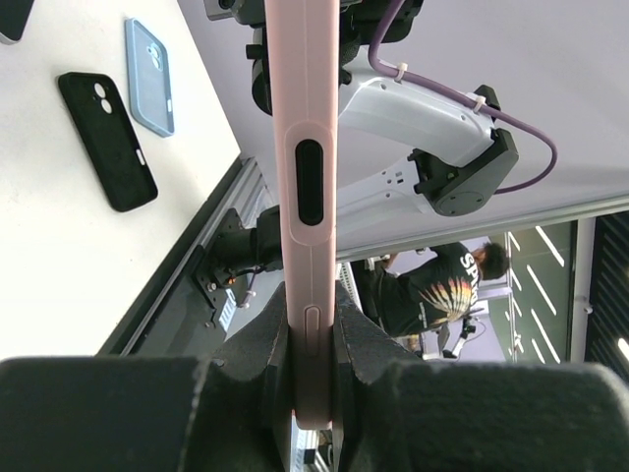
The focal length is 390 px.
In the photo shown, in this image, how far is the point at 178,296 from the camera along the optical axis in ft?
1.639

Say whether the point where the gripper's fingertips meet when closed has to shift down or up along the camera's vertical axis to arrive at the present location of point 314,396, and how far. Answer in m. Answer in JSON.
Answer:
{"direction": "down", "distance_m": 0.027}

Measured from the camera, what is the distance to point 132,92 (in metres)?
0.484

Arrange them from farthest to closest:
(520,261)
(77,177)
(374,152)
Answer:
(520,261)
(374,152)
(77,177)

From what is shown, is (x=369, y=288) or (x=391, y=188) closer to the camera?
(x=391, y=188)

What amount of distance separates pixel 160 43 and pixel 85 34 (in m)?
0.148

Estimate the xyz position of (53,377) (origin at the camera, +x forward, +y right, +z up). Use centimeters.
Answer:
(3.3, -2.3, -1.2)

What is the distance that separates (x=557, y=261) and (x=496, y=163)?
13.800 feet

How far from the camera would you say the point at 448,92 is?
37.0 centimetres

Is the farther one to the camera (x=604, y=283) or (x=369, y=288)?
(x=604, y=283)

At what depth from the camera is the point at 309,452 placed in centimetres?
79.4

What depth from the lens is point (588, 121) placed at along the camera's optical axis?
731 millimetres

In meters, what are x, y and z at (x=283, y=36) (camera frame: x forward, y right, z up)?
(0.070, -0.006, 0.038)

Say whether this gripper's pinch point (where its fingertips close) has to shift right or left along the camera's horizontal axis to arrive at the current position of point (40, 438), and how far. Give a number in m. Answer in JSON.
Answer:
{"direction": "left", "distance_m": 0.020}

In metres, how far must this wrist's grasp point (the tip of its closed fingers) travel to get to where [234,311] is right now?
0.509

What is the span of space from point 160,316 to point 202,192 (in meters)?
0.233

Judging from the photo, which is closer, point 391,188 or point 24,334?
point 24,334

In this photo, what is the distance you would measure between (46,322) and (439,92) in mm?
409

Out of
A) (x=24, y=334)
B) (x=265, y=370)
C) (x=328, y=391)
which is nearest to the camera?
(x=265, y=370)

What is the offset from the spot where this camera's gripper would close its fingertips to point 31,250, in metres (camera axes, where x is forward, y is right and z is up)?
(0.173, -0.239, 0.010)

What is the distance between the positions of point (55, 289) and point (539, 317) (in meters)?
4.492

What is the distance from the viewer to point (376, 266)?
2320 mm

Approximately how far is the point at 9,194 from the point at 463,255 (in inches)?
84.38

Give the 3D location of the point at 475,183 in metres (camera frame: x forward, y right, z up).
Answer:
(0.421, 0.173, 0.064)

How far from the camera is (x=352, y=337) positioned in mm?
88

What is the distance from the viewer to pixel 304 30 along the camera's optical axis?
70 millimetres

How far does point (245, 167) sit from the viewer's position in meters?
0.810
